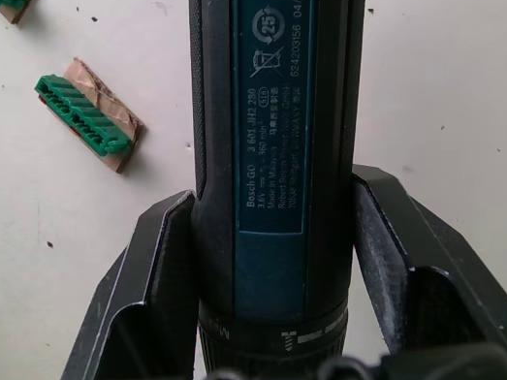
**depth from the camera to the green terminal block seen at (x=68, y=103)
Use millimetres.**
164 mm

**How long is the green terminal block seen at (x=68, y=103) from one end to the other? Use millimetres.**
48 mm

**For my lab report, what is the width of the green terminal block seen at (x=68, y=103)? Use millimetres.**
14 mm

